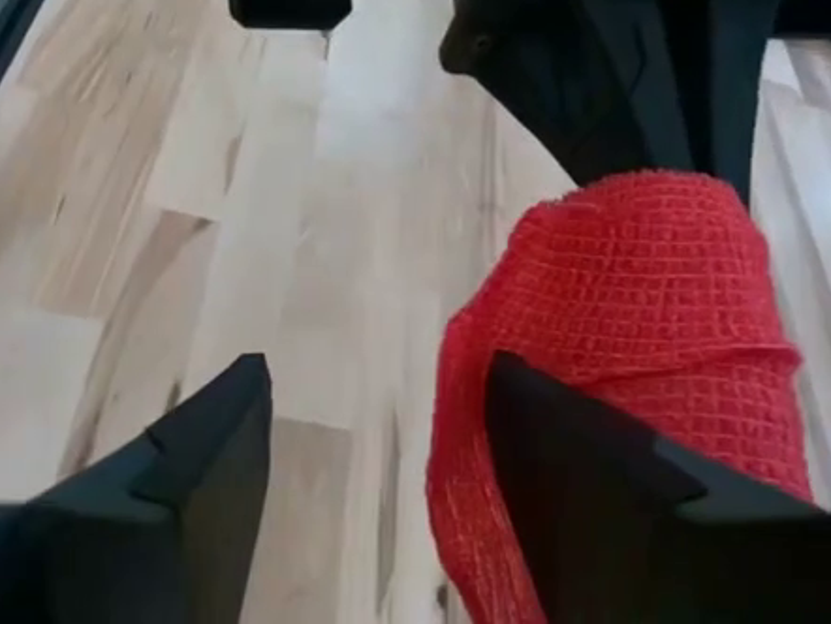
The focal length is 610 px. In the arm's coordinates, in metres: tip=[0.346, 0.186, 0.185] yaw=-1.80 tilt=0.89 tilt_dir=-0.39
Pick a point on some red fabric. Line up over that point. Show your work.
Red fabric: at (625, 296)
Spot straight below the gripper: (264, 529)
Gap right in the picture ≈ 0.037 m
Gap up in the picture ≈ 0.011 m
Picture right, in the arm's axes = (cos(yaw), sin(yaw)) = (cos(-1.80), sin(-1.80)) = (-0.227, -0.974)
Picture up, in the arm's axes = (-sin(yaw), cos(yaw)) = (0.974, -0.227)
Move = gap right × picture right + gap up × picture up = 0.037 × (-0.227, -0.974) + 0.011 × (0.974, -0.227) = (0.002, -0.039) m
New position = tip + move = (0.346, 0.186) + (0.002, -0.039) = (0.348, 0.147) m
Distance to move = √(0.002² + (-0.039)²) = 0.039 m
Lined up already (within 0.02 m)? 0.039 ≥ 0.02, so no
